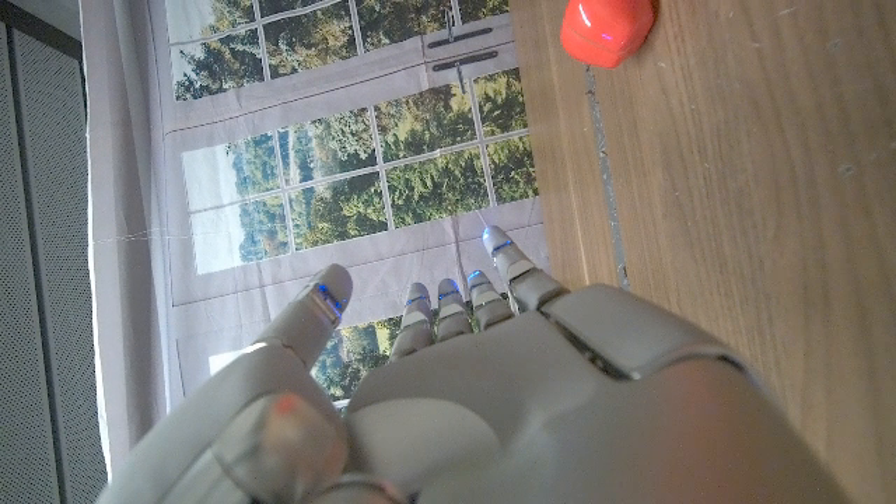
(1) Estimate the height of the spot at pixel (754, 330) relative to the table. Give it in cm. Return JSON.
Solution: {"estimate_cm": 0.0}
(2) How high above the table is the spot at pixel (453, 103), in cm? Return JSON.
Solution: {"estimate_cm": 12.9}
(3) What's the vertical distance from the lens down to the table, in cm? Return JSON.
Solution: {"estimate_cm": 15.5}
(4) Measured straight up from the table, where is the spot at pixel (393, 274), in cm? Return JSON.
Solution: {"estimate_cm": 28.7}
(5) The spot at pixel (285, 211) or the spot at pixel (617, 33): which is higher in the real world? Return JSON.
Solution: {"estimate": "spot at pixel (285, 211)"}
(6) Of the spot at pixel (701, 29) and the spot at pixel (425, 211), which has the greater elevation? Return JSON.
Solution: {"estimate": "spot at pixel (425, 211)"}
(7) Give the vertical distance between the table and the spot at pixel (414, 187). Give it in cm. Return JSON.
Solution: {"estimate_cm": 22.5}
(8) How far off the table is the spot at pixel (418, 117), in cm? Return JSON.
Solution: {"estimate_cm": 19.9}
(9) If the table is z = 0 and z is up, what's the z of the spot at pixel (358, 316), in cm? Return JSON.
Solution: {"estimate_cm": 36.4}
